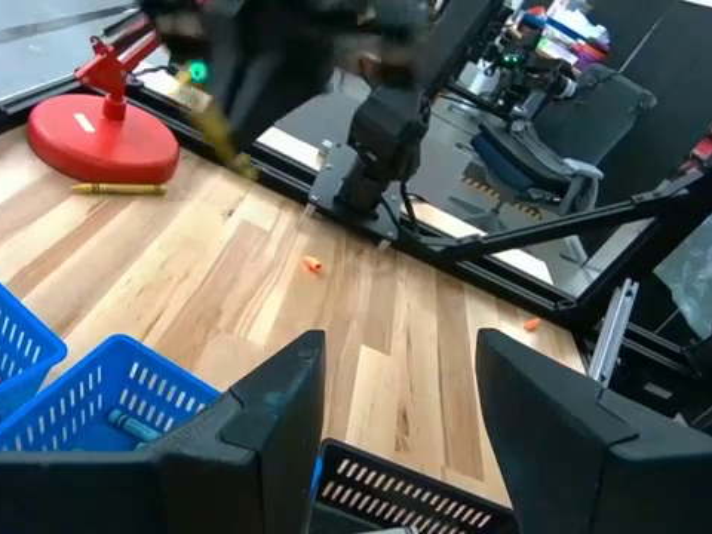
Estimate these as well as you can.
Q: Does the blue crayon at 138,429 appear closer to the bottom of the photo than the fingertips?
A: Yes.
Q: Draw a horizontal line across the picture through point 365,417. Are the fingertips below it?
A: No.
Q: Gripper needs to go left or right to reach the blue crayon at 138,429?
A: Left.
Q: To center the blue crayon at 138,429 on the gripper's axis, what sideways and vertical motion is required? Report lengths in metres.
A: 0.155m left, 0.148m down.
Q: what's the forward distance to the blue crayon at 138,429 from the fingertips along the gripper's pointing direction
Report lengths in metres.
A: 0.161m.
